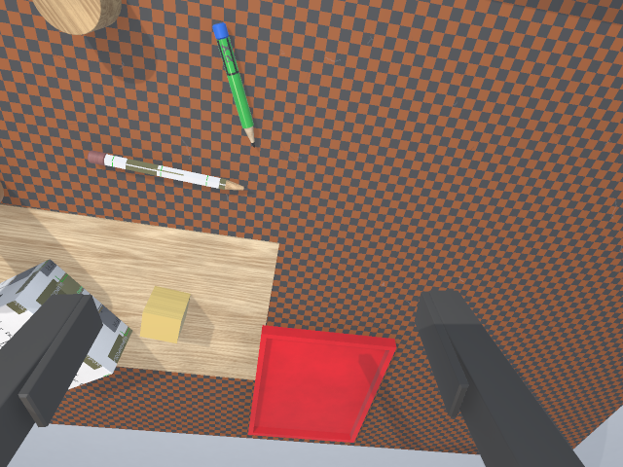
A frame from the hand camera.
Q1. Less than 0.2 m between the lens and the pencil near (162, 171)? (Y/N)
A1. N.

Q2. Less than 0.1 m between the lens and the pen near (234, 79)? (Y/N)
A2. N.

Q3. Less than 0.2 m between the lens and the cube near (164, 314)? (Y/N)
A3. N.

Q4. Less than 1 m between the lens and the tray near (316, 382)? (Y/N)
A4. Y.

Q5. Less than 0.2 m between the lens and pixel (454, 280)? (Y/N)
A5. N.

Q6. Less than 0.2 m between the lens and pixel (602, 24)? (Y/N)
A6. N.

